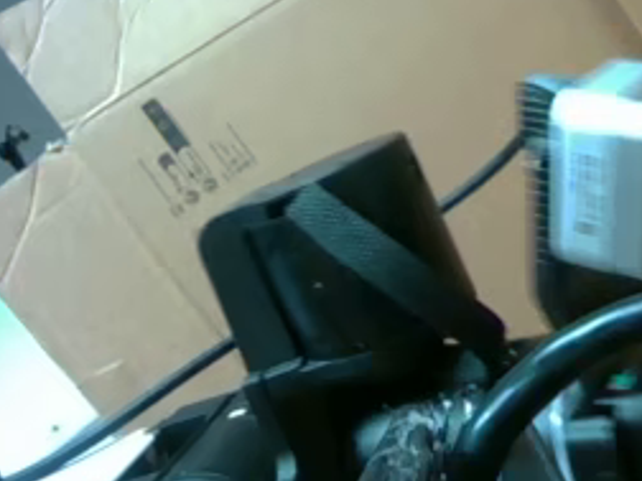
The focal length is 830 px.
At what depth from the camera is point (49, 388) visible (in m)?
3.67

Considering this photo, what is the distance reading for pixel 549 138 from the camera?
7.09 inches

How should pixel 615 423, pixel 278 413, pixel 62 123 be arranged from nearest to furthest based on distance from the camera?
pixel 615 423 → pixel 278 413 → pixel 62 123

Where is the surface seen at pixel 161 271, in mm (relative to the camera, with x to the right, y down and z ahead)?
(-170, 31, 985)

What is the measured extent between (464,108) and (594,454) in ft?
2.88

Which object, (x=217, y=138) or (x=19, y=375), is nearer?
(x=217, y=138)

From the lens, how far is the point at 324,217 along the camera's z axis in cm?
23.6

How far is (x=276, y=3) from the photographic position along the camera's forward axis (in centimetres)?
100.3

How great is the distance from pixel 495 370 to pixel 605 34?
2.974 ft

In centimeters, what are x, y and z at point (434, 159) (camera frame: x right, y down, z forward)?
(14.2, -10.1, 101.8)

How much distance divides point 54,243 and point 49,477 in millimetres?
667

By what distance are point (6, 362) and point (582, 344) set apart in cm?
381.7

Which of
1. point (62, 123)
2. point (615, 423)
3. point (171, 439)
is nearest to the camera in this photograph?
point (615, 423)

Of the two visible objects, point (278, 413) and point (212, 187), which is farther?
point (212, 187)

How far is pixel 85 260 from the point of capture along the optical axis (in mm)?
978

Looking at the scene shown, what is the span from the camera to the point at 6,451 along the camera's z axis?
366.0 centimetres

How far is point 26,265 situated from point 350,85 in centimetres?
40.7

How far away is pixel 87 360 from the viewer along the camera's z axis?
0.98 m

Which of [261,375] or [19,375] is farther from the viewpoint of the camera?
[19,375]

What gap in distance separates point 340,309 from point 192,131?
77.4 cm

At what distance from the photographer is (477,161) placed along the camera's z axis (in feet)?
3.34

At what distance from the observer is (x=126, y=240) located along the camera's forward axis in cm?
98.2

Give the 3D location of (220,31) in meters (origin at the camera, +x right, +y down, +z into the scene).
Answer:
(-0.115, -0.247, 0.995)
